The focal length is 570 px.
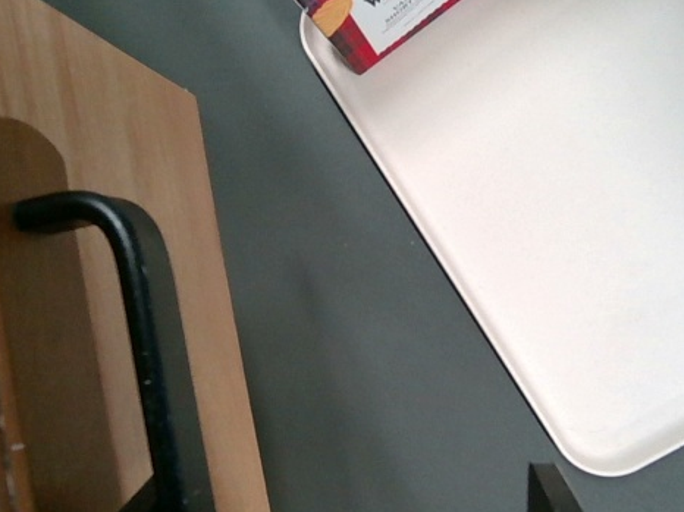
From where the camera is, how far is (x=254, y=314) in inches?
16.49

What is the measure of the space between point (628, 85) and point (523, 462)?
255mm

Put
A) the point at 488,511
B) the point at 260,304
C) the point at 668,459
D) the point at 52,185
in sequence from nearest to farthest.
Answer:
the point at 52,185
the point at 668,459
the point at 488,511
the point at 260,304

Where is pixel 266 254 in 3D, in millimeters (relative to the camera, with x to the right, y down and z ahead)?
(-54, -1, 417)

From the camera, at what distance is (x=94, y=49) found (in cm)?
20.6

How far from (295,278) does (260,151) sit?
0.312ft

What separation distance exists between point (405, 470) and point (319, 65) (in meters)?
0.287

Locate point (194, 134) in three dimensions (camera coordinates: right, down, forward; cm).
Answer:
(-6.5, -5.4, 26.0)

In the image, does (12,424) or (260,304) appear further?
(260,304)

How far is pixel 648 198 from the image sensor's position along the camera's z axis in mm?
342

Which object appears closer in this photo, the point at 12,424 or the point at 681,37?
the point at 12,424

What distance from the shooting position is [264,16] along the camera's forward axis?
419mm

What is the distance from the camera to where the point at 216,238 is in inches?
10.06

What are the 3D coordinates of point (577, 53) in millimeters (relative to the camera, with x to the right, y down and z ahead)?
(151, -130, 356)

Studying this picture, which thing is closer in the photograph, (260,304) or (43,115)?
(43,115)

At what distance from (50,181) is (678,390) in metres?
0.355

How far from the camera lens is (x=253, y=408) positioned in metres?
0.419

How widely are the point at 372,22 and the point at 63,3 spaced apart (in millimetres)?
272

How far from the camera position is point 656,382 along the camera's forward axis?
0.339m

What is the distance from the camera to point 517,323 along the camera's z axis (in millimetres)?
364

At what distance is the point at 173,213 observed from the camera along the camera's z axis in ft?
0.748

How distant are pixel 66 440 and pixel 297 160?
0.963ft

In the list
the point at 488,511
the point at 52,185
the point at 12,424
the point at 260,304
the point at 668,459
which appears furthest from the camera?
the point at 260,304
